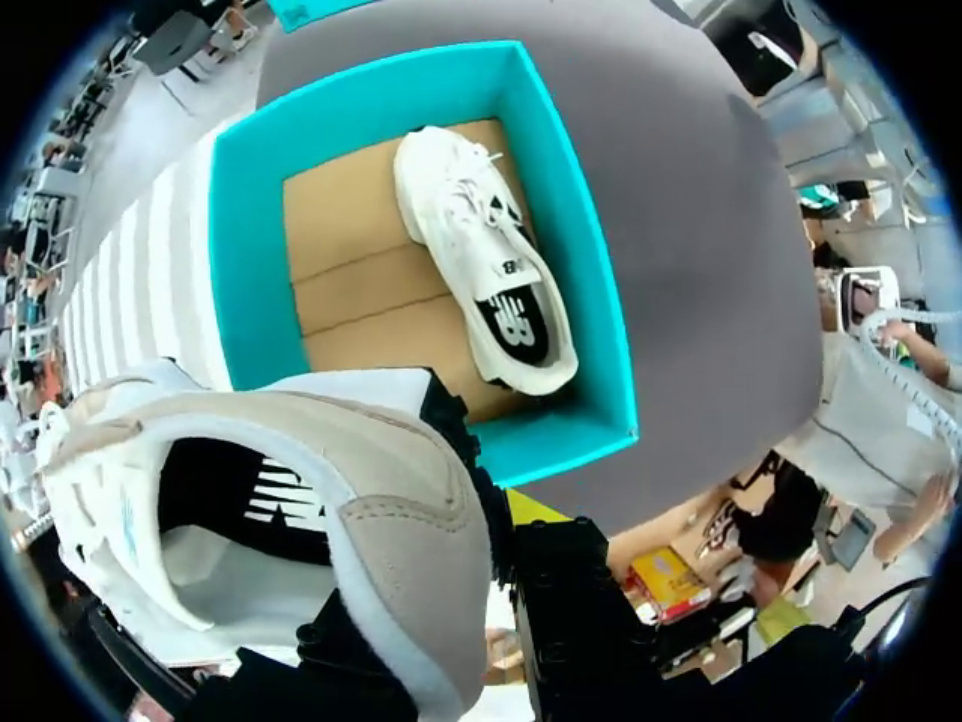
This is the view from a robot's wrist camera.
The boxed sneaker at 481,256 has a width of 0.072 meters.
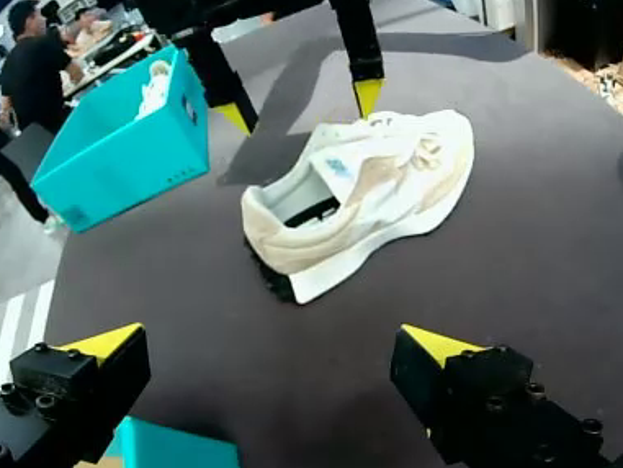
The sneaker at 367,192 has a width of 0.134 meters.
